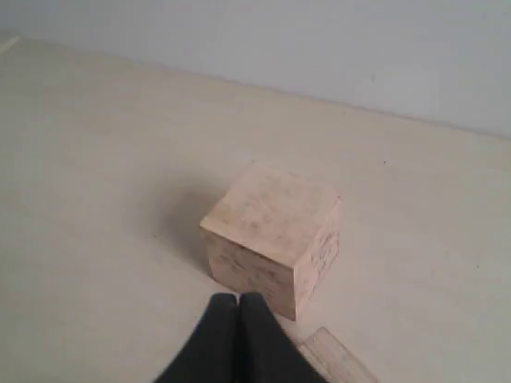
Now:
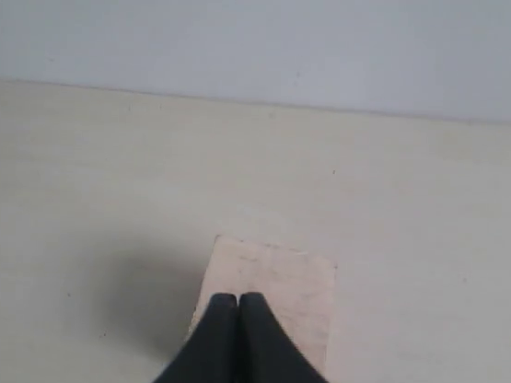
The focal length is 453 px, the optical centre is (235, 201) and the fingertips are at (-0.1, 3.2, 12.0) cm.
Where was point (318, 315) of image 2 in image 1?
[310, 222]
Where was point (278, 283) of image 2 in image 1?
[287, 197]
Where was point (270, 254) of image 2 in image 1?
[289, 179]
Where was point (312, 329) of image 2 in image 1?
[301, 230]
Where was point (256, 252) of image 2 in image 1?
[278, 175]
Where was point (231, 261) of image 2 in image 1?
[257, 177]
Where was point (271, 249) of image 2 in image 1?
[291, 176]
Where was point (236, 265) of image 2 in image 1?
[259, 180]
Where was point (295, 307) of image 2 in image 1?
[293, 214]
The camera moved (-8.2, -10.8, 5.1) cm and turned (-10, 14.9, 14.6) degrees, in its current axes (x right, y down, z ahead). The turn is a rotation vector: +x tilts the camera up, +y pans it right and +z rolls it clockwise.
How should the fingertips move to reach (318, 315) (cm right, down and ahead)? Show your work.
In image 1: (310, 222)
Lens distortion: small
Corrected for the turn = (310, 222) rotated by (10, -14.9, -14.6) degrees = (185, 139)
Shift in y = 139 - 315 = -176 px
Pixels from centre = 139 - 201 = -62 px
Depth = (focal length * move down - pixels from centre * move ahead) / shift = (453 * (-10.8) - (-62) * 5.1) / (-176) = (-4892.4 - (-316.2)) / (-176) = -4576.2 / (-176) = 26.0 cm
Right of the camera = (x - centre x) * depth / focal length = (318 - 235) * 26.0 / 453 = 4.8 cm
Down from the camera = (y - centre y) * depth / focal length = (315 - 201) * 26.0 / 453 = 6.5 cm
Offset = (right, down, depth) - fingertips = (4.8, 6.5, 26.0) - (-0.1, 3.2, 12.0) = (4.9, 3.3, 14.0) cm
Would the fingertips close on that exact spot? no
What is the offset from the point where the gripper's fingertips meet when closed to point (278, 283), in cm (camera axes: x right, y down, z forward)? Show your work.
In image 1: (287, 197)
Lens distortion: small
Corrected for the turn = (287, 197) rotated by (10, -14.9, -14.6) degrees = (156, 119)
Shift in y = 119 - 283 = -164 px
Pixels from centre = 119 - 201 = -82 px
Depth = (focal length * move down - pixels from centre * move ahead) / shift = (453 * (-10.8) - (-82) * 5.1) / (-164) = (-4892.4 - (-418.2)) / (-164) = -4474.2 / (-164) = 27.3 cm
Right of the camera = (x - centre x) * depth / focal length = (278 - 235) * 27.3 / 453 = 2.6 cm
Down from the camera = (y - centre y) * depth / focal length = (283 - 201) * 27.3 / 453 = 4.9 cm
Offset = (right, down, depth) - fingertips = (2.6, 4.9, 27.3) - (-0.1, 3.2, 12.0) = (2.7, 1.7, 15.3) cm
Would the fingertips close on that exact spot? no
